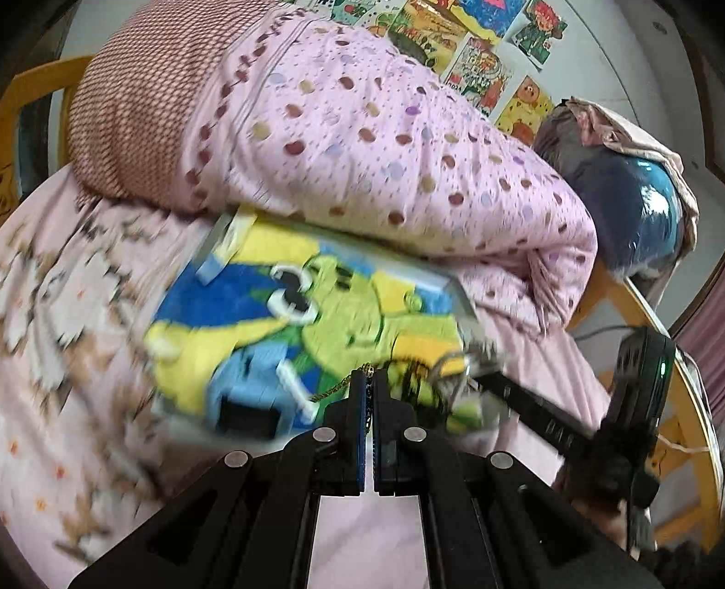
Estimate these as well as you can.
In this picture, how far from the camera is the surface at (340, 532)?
~15.3 centimetres
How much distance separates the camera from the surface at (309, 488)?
~5.7 centimetres
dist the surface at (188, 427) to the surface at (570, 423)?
~25.3 centimetres
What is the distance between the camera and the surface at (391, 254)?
~39.4 centimetres
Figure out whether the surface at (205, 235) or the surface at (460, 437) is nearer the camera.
the surface at (460, 437)
